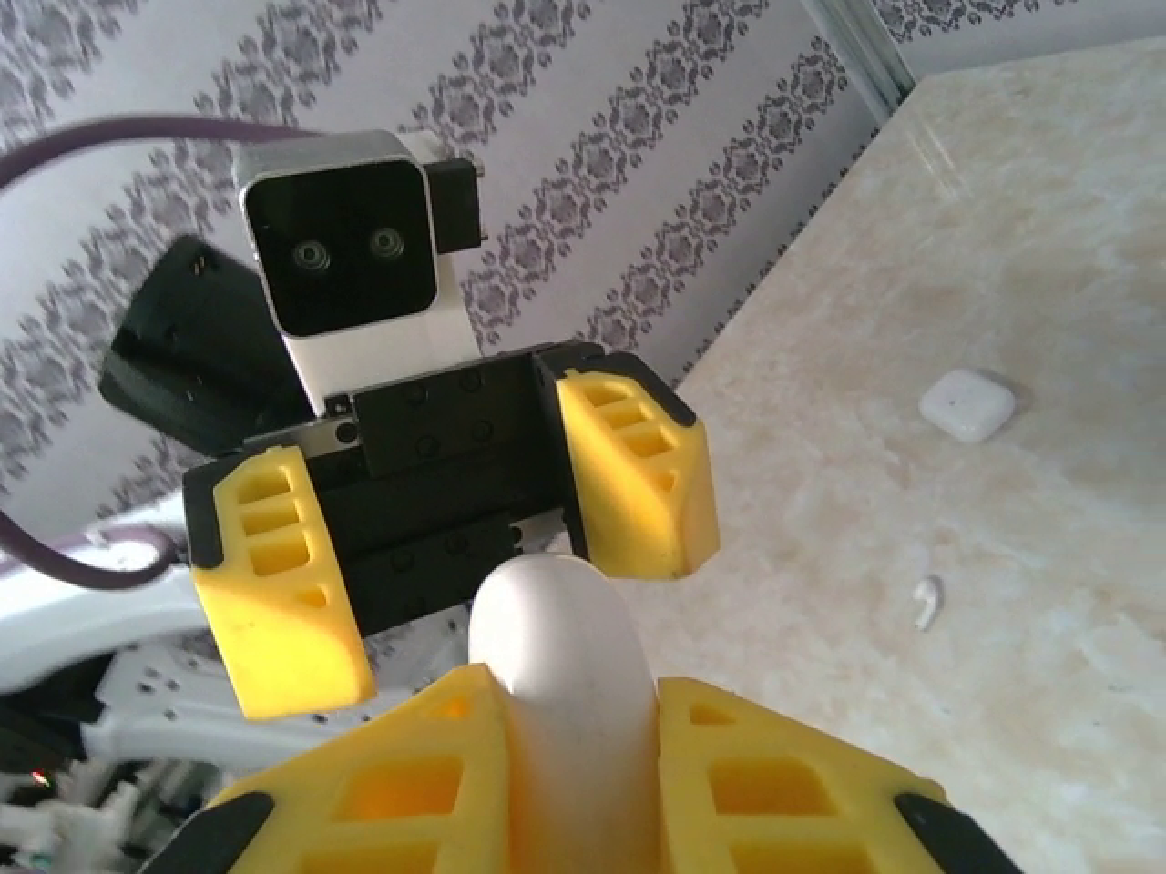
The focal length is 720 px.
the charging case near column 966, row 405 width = 54mm
